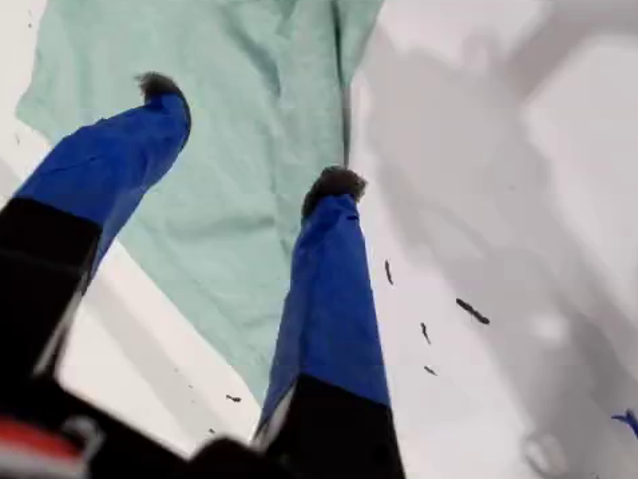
Which would the camera see as farther away: the blue scrap located at (631, 424) or the surface at (79, 59)?
surface at (79, 59)
Let me know the depth of the surface at (233, 278). (Unit: centimeters) Just the number.
35.0
Is distance camera to the surface at (344, 155) smaller than 10 centimeters? True or false?
false
How much farther from the camera is the surface at (222, 224) than the surface at (581, 175)? (Unit: centimeters) Just the number.
10.9
How far from the camera would you say the surface at (246, 345) is? (Unit: centimeters) Just the number.
36.1
Give me the range from the camera to the surface at (518, 205). (Unit: centimeters) Just the number.
25.3
